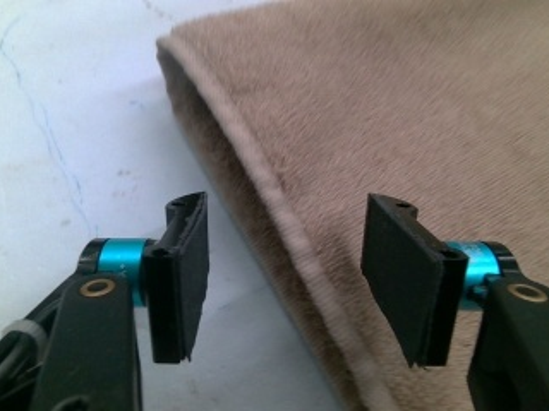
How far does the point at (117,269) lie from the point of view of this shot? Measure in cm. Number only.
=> 7.3
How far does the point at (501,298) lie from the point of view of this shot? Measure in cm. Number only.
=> 6.7
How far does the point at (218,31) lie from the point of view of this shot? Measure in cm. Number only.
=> 12.5
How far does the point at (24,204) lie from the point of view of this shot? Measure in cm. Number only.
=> 12.0
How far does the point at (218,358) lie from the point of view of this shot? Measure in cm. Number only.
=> 10.6
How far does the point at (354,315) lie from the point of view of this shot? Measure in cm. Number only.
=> 9.6
